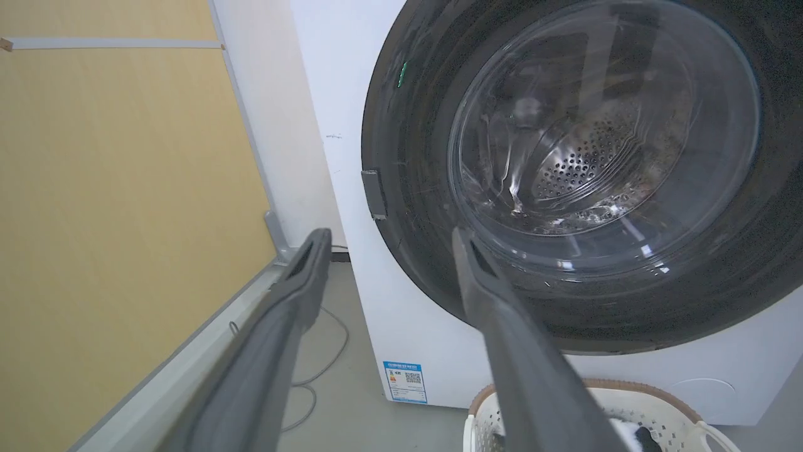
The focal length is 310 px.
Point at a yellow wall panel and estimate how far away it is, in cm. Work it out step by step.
Location: (125, 188)
Opposite edges: (137, 48), (137, 383)
Apparent size = 383 - 48 = 335 px
Real size ≈ 76.8 cm
Distance = focal length · real size / apparent size = 310 · 76.8 / 335 = 71.1 cm
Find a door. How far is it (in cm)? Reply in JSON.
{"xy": [407, 188], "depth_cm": 37.4}
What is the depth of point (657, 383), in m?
0.44
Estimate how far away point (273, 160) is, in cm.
105.4
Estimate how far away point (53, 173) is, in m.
0.53
